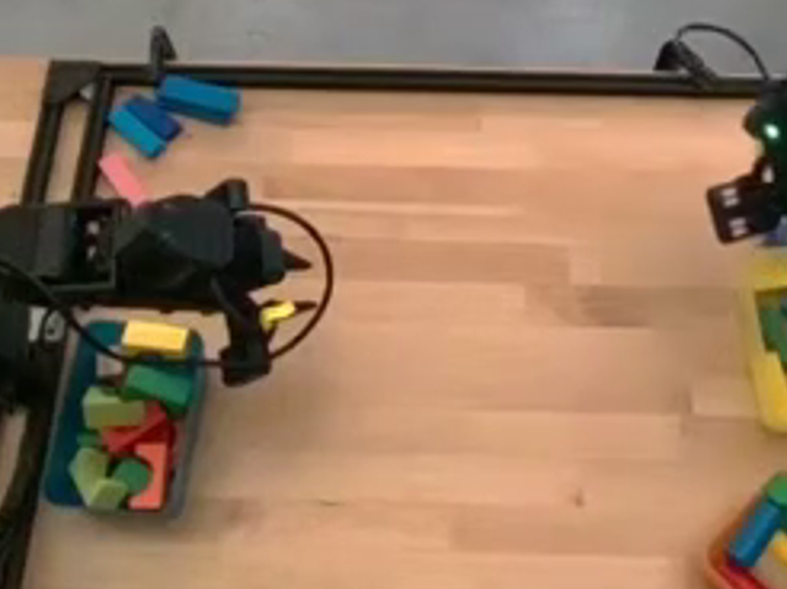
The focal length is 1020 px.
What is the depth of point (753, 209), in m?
0.941
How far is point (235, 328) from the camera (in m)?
0.886
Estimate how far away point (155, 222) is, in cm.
75.6
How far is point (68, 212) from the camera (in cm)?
78.9
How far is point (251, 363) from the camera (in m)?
0.860
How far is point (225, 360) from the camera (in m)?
0.881
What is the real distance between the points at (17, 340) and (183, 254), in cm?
26.8
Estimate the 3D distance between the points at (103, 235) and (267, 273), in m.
0.130
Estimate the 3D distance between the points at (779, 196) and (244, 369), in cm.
51.1
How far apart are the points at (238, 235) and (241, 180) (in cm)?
8.2
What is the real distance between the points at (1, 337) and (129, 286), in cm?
18.9
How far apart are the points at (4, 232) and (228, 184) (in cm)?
20.2
